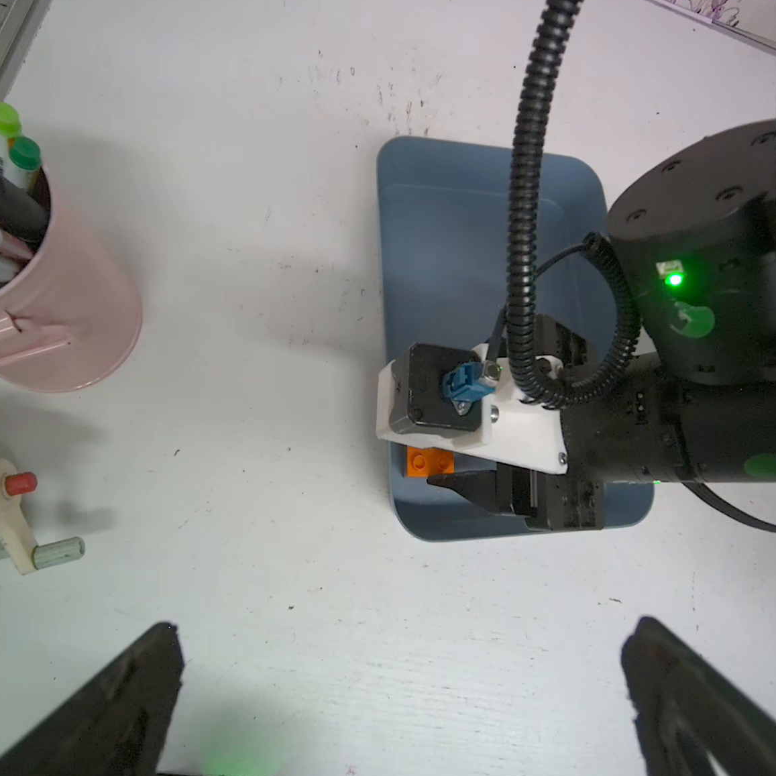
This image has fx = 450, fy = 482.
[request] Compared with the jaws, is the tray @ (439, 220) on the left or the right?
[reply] The answer is right.
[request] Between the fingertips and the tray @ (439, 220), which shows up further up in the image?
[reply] In the image, the tray @ (439, 220) appears further up.
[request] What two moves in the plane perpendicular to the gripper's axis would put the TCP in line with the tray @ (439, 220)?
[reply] Shift 2.7 cm right and 3.5 cm up.
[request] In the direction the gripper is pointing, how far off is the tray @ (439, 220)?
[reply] Around 32.3 cm to go.
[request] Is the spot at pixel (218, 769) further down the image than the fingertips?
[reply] Yes.
